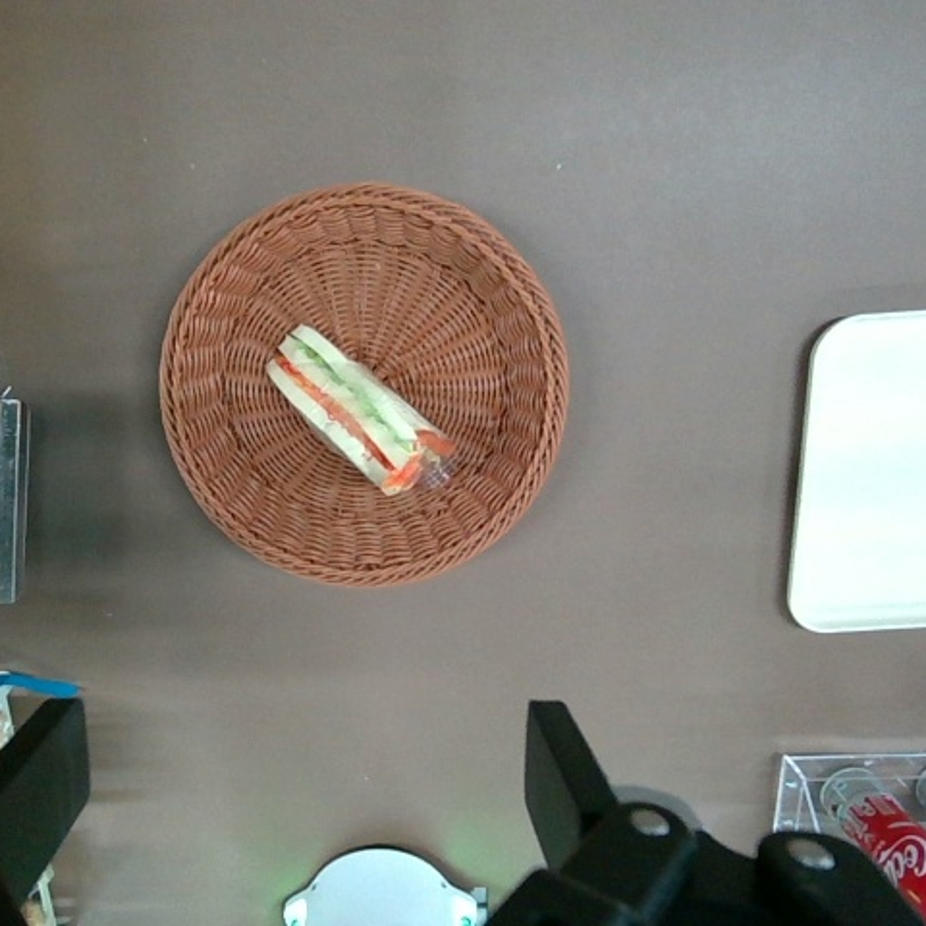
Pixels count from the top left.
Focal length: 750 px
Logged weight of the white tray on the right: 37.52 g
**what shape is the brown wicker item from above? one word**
round

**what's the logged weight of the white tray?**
37.52 g

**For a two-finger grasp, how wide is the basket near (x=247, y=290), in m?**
about 0.292 m

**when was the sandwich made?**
can't tell from the photo

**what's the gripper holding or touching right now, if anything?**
nothing, it looks empty

